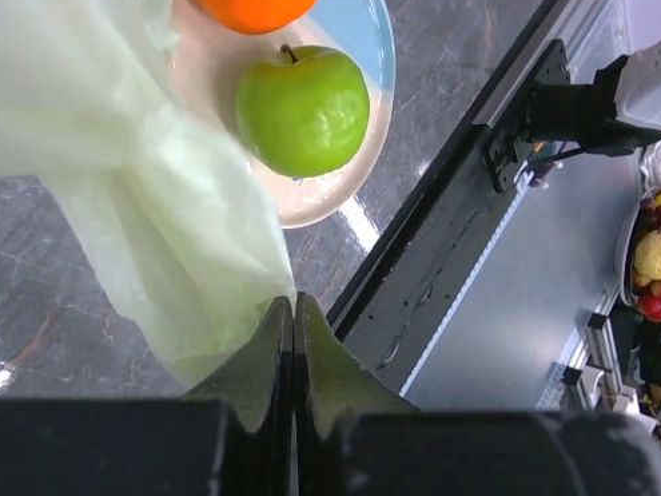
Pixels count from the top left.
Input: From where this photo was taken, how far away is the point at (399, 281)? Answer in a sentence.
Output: The range from the camera to the point at (399, 281) is 19.9 inches.
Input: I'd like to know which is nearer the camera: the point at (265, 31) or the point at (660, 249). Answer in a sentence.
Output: Comparing the point at (265, 31) with the point at (660, 249), the nearer to the camera is the point at (265, 31).
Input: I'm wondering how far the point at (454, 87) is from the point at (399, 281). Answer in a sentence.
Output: As the crow flies, the point at (399, 281) to the point at (454, 87) is 7.7 inches.
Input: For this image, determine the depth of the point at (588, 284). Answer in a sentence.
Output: The point at (588, 284) sits 34.9 inches from the camera.
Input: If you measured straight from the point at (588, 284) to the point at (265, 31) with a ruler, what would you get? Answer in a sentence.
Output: Between the point at (588, 284) and the point at (265, 31), the distance is 30.6 inches.
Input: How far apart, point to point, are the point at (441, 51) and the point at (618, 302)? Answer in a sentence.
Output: The actual distance between the point at (441, 51) and the point at (618, 302) is close to 28.8 inches.
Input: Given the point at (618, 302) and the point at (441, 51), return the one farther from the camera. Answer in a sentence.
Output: Between the point at (618, 302) and the point at (441, 51), the one lying at greater depth is the point at (618, 302).
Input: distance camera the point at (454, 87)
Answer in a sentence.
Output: The camera sees the point at (454, 87) at a depth of 20.3 inches.
